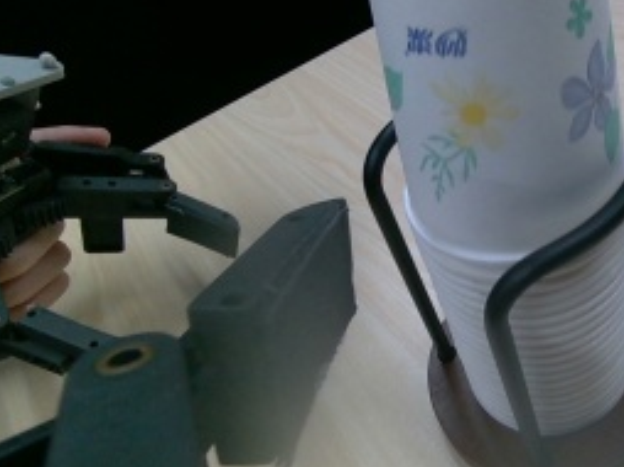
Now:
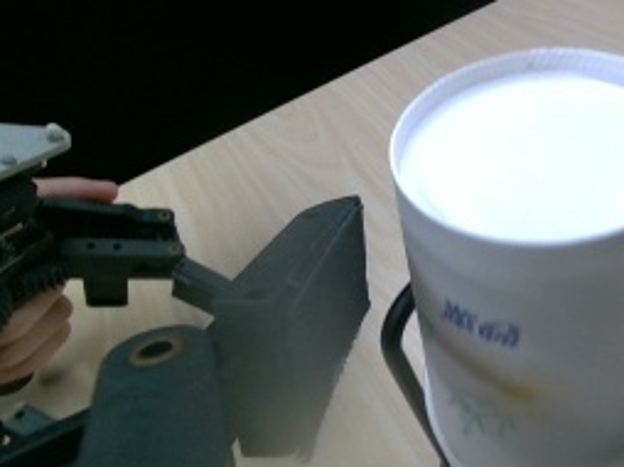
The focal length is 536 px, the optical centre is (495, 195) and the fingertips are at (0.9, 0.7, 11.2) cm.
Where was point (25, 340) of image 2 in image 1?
[29, 277]
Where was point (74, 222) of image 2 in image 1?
[69, 163]
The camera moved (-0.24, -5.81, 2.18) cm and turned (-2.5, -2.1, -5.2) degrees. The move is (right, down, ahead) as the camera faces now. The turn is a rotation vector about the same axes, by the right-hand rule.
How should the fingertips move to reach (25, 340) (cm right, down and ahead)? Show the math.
Match in image 1: (29, 277)
Lens distortion: small
With the camera's turn undone = (29, 277) rotated by (2.5, 2.1, 5.2) degrees = (60, 211)
Disparity in y = 211 − 340 = -129 px
Pixels from centre = 211 − 195 = 16 px
Depth = (focal length × move down − pixels from centre × move ahead) ÷ disparity = (536 × (-5.81) − 16 × 2.18) ÷ (-129) = (-3114.16 − 34.88) ÷ (-129) = -3149.04 ÷ (-129) = 24.4 cm
Right of the camera ≈ -21.6 cm
Down from the camera ≈ 6.6 cm
From the fingertips = (right, down, depth) − fingertips = (-21.6, 6.6, 24.4) − (0.9, 0.7, 11.2) = (-22.5, 5.9, 13.2) cm
Between the fingers? no
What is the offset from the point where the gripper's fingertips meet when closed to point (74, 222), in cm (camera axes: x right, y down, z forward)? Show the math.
Match in image 1: (69, 163)
Lens distortion: small
With the camera's turn undone = (69, 163) rotated by (2.5, 2.1, 5.2) degrees = (104, 104)
Disparity in y = 104 − 222 = -118 px
Pixels from centre = 104 − 195 = -91 px
Depth = (focal length × move down − pixels from centre × move ahead) ÷ disparity = (536 × (-5.81) − (-91) × 2.18) ÷ (-118) = (-3114.16 − (-198.38)) ÷ (-118) = -2915.78 ÷ (-118) = 24.7 cm
Right of the camera ≈ -19.6 cm
Down from the camera ≈ 1.3 cm
From the fingertips = (right, down, depth) − fingertips = (-19.6, 1.3, 24.7) − (0.9, 0.7, 11.2) = (-20.5, 0.6, 13.5) cm
Between the fingers? no
